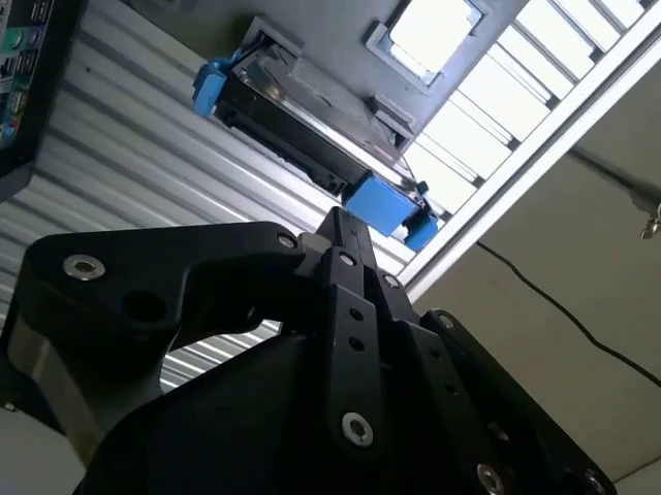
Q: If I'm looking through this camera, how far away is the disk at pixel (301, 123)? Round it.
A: ~16 cm
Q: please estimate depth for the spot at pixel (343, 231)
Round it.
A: ~14 cm
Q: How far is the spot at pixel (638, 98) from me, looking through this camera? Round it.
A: ~39 cm
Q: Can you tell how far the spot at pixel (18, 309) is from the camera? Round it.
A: ~7 cm
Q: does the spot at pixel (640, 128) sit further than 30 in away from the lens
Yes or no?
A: no
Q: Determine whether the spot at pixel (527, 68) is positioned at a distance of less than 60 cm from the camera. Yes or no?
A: yes
